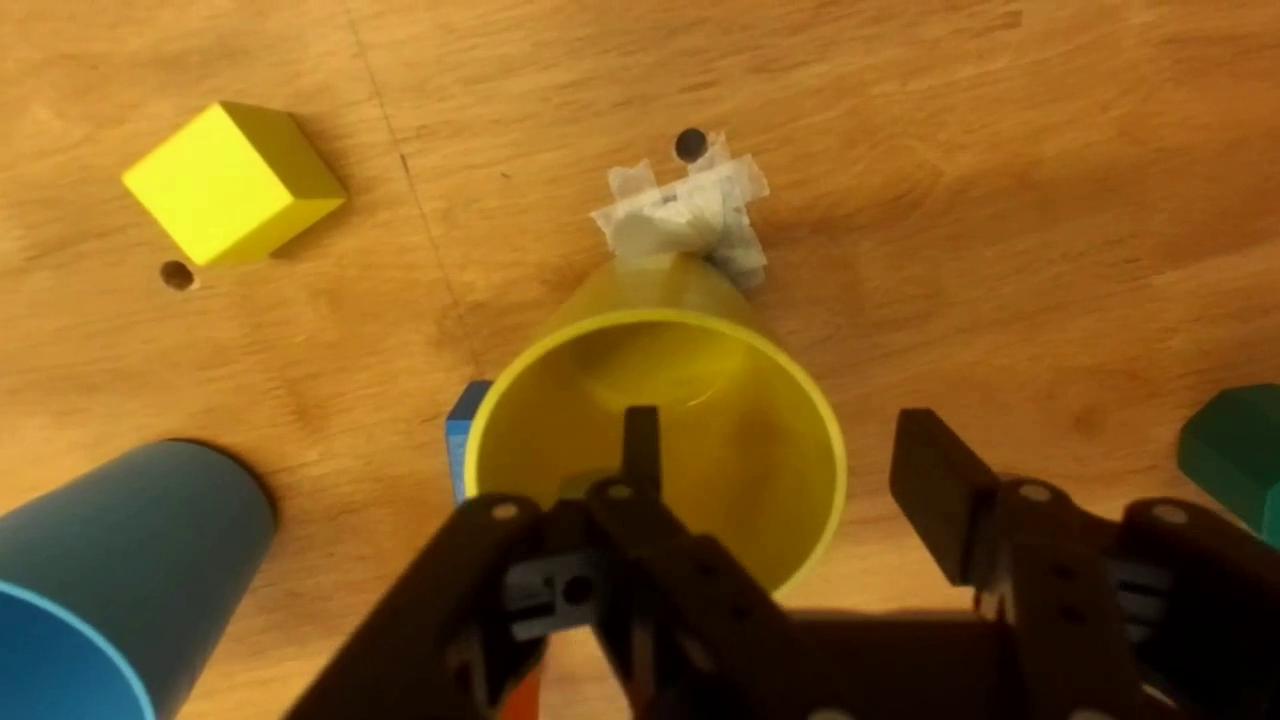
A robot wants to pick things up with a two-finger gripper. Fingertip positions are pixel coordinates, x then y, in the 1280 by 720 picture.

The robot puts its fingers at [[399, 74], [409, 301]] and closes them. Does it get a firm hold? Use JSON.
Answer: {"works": false, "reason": "misses"}

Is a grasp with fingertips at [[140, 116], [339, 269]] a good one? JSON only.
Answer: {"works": true}

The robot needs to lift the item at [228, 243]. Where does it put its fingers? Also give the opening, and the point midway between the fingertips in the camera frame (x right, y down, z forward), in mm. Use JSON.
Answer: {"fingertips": [[149, 241], [386, 128]], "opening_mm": 80, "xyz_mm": [-106, -49, 205]}

